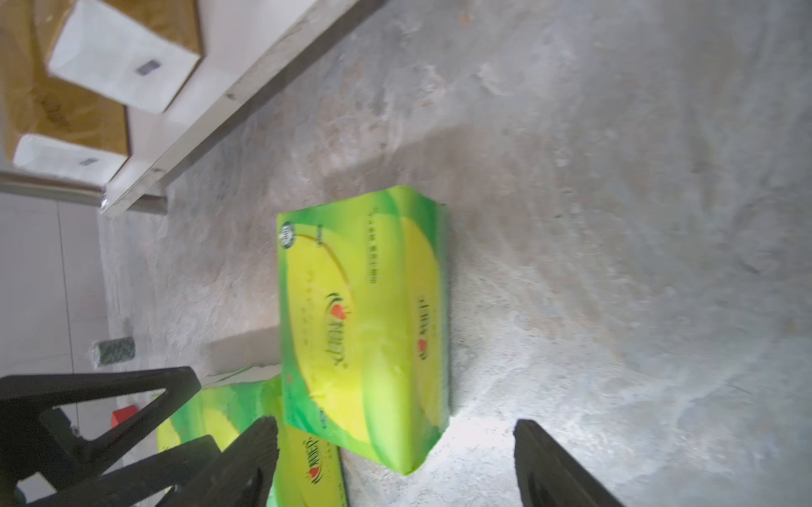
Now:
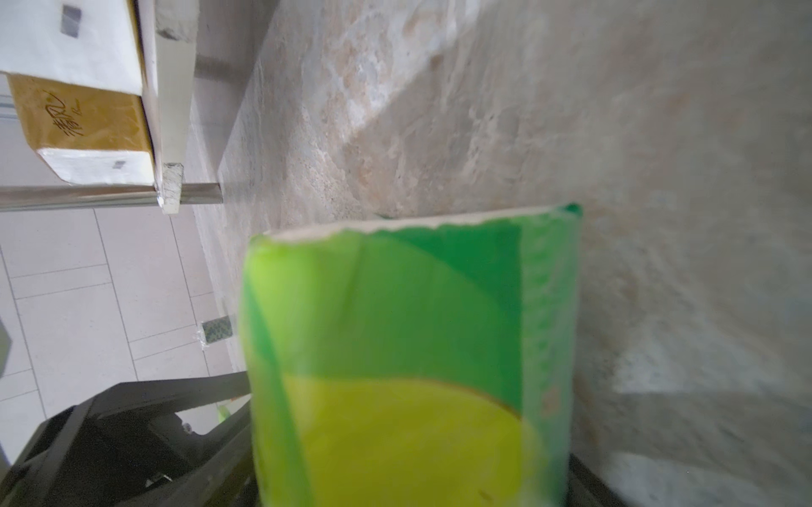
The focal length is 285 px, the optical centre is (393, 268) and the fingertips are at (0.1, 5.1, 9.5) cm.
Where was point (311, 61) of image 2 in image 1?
[305, 127]
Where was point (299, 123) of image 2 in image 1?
[287, 159]
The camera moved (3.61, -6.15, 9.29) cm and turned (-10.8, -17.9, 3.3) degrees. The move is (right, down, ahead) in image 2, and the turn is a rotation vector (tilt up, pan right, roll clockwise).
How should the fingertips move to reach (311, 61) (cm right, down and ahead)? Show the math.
Same point in image 1: (305, 127)
Lens distortion: small
With the camera's turn undone = (305, 127) rotated by (10.8, 17.9, -3.3) degrees = (382, 66)
Shift in x = 382 − 311 = 71 px
Pixels from centre = 382 − 393 = -11 px
Depth = (focal length × move right − pixels from centre × move ahead) ÷ shift = (285 × 3.61 − (-11) × 9.29) ÷ 71 = (1028.85 − (-102.19)) ÷ 71 = 1131.04 ÷ 71 = 15.9 cm
Right of the camera ≈ -4.6 cm
Down from the camera ≈ -10.8 cm
Offset = (right, down, depth) − fingertips = (-4.6, -10.8, 15.9) − (0.1, 5.1, 9.5) = (-4.7, -15.9, 6.4) cm
Between the fingers? no
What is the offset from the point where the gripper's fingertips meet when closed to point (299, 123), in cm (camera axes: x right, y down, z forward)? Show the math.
Same point in image 1: (287, 159)
Lens distortion: small
With the camera's turn undone = (287, 159) rotated by (10.8, 17.9, -3.3) degrees = (368, 106)
Shift in x = 368 − 299 = 69 px
Pixels from centre = 368 − 393 = -25 px
Depth = (focal length × move right − pixels from centre × move ahead) ÷ shift = (285 × 3.61 − (-25) × 9.29) ÷ 69 = (1028.85 − (-232.25)) ÷ 69 = 1261.1 ÷ 69 = 18.3 cm
Right of the camera ≈ -6.0 cm
Down from the camera ≈ -8.7 cm
Offset = (right, down, depth) − fingertips = (-6.0, -8.7, 18.3) − (0.1, 5.1, 9.5) = (-6.1, -13.8, 8.8) cm
Between the fingers? no
